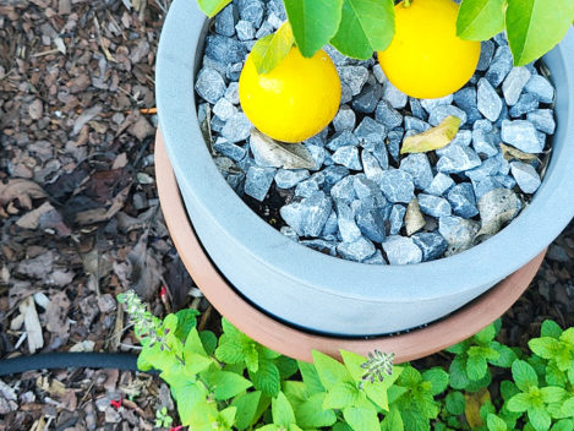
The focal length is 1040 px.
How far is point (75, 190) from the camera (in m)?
1.097
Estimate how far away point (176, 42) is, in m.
0.830
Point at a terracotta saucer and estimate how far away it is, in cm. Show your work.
Location: (309, 339)
Opposite edges: (180, 255), (481, 328)
Size in pixels = sqrt((481 - 180)^2 + (328 - 255)^2) = 310 px
Actual size ≈ 26.3 cm
Distance = focal length * actual size / size in pixels = 1040 * 26.3 / 310 = 88.2 cm
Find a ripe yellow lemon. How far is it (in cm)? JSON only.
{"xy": [428, 49], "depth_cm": 76.4}
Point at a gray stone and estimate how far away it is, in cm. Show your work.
Location: (307, 214)
Opposite edges: (287, 223), (329, 203)
Size in pixels = sqrt((329 - 287)^2 + (223 - 203)^2) = 47 px
Actual size ≈ 3.7 cm
Distance = focal length * actual size / size in pixels = 1040 * 3.7 / 47 = 81.9 cm
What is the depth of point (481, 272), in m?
0.749
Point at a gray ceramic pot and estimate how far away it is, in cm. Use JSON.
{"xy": [351, 282], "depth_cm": 74.4}
